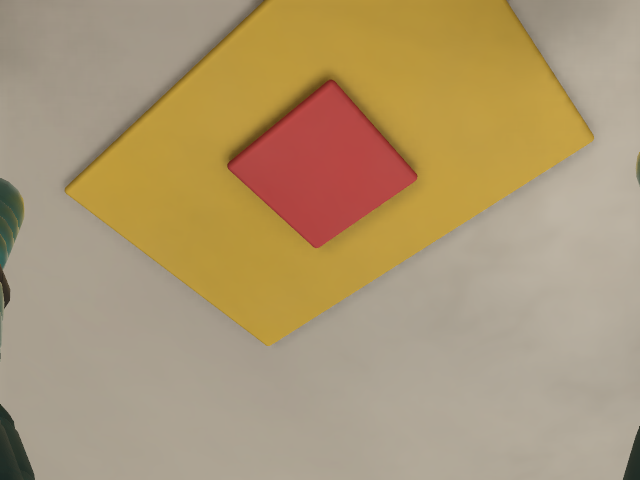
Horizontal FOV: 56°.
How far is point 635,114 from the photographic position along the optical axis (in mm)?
171

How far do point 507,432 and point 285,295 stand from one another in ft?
0.406

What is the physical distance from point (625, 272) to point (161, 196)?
15.6cm

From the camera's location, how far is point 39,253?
19.8 centimetres

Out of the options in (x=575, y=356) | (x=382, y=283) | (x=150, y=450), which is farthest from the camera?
(x=150, y=450)

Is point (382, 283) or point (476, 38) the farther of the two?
point (382, 283)

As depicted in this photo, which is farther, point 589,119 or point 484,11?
point 589,119

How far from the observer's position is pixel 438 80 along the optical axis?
16.1 centimetres

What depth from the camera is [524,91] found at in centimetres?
16.3

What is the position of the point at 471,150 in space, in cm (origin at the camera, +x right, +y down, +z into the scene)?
(4.4, -2.6, 17.4)

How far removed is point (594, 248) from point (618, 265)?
1.3cm

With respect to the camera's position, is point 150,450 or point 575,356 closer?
point 575,356

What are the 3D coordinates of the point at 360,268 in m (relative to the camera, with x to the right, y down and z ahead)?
(0.013, 0.009, 0.200)

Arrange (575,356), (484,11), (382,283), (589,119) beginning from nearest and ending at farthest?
(484,11) < (589,119) < (382,283) < (575,356)

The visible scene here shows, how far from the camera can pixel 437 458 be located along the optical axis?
26.9 cm

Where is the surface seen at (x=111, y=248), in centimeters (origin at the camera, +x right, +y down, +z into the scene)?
(-6.8, 0.3, 19.7)

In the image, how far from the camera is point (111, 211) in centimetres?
18.5

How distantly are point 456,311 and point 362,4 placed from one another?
4.48 inches

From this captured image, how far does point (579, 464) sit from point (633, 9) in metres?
0.204

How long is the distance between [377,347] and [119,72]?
5.16 inches

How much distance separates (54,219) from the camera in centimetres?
19.0

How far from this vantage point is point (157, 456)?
10.48 inches

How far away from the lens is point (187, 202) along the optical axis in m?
0.183
